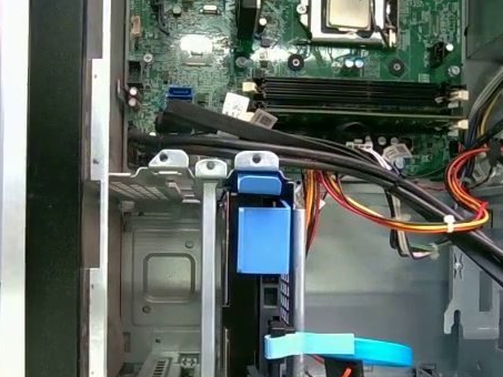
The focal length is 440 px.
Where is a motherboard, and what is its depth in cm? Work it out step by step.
Pixel: (344, 49)
Opposite edges: (128, 68), (461, 68)
Size in pixels = 461 - 128 = 333 px
Physical size: about 24.1 cm
Distance from the camera = focal length * physical size / size in pixels = 440 * 24.1 / 333 = 31.8 cm
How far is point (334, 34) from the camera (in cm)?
31.1
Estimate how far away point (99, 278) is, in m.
0.159
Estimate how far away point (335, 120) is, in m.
0.293
